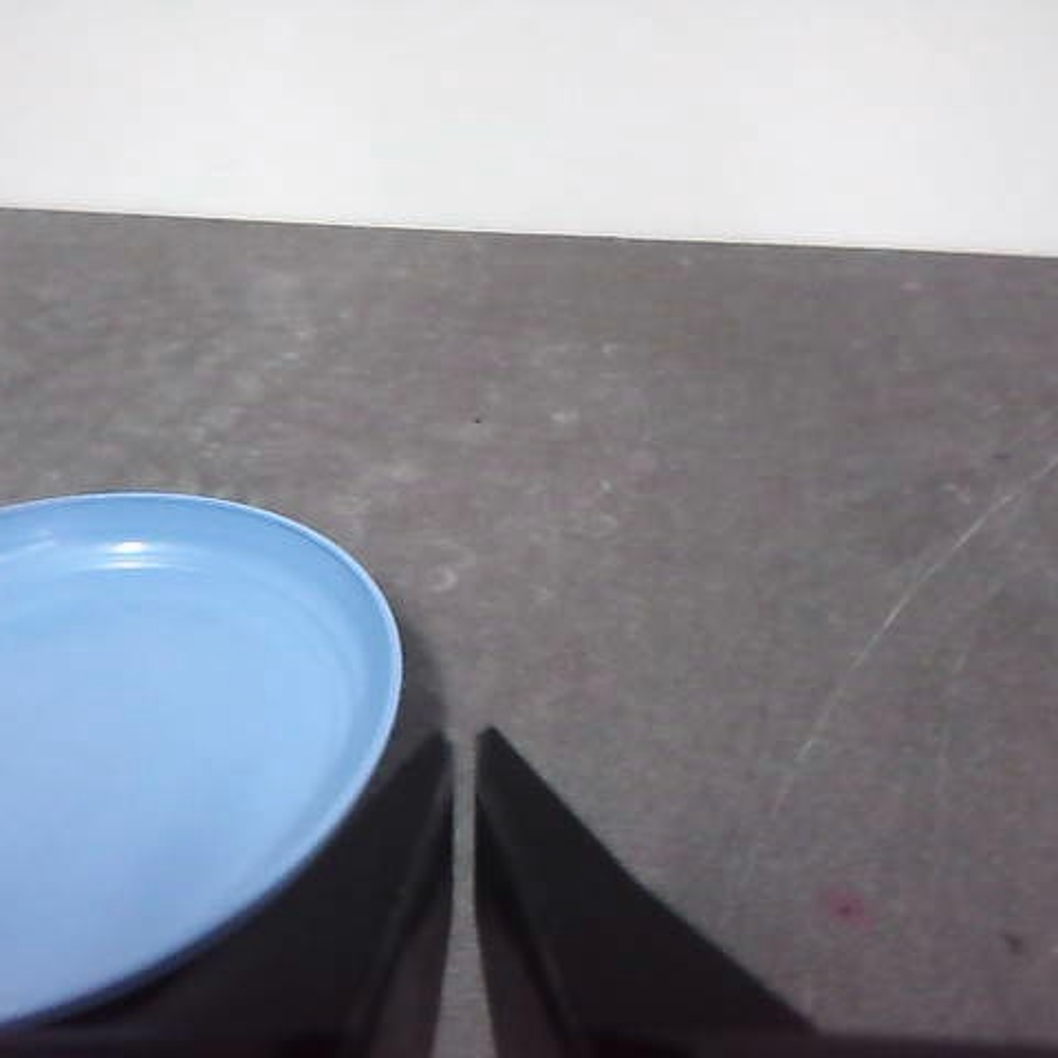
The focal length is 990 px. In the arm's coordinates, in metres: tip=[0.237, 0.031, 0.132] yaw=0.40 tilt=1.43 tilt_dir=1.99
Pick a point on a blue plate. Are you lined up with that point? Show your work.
Blue plate: at (51, 732)
Spot straight below the gripper: below the image
Error right in the image ≈ -0.129 m
Error up in the image ≈ 0.133 m
Image right, in the arm's axes = (cos(yaw), sin(yaw)) = (cos(0.40), sin(0.40)) = (0.921, 0.389)
Image up, in the arm's axes = (-sin(yaw), cos(yaw)) = (-0.389, 0.921)
Move = error right × image right + error up × image up = -0.129 × (0.921, 0.389) + 0.133 × (-0.389, 0.921) = (-0.171, 0.072) m
New position = tip + move = (0.237, 0.031) + (-0.171, 0.072) = (0.066, 0.103) m
Length of the move = √((-0.171)² + 0.072²) = 0.186 m
Lined up (within 0.02 m)? 0.186 ≥ 0.02, so no
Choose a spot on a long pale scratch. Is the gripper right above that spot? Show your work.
Long pale scratch: at (929, 574)
Spot straight below the gripper: below the image
Error right in the image ≈ 0.160 m
Error up in the image ≈ 0.214 m
Image right, in the arm's axes = (cos(yaw), sin(yaw)) = (cos(0.40), sin(0.40)) = (0.921, 0.389)
Image up, in the arm's axes = (-sin(yaw), cos(yaw)) = (-0.389, 0.921)
Move = error right × image right + error up × image up = 0.160 × (0.921, 0.389) + 0.214 × (-0.389, 0.921) = (0.064, 0.259) m
New position = tip + move = (0.237, 0.031) + (0.064, 0.259) = (0.301, 0.290) m
Length of the move = √(0.064² + 0.259²) = 0.267 m
Lined up (within 0.02 m)? 0.267 ≥ 0.02, so no
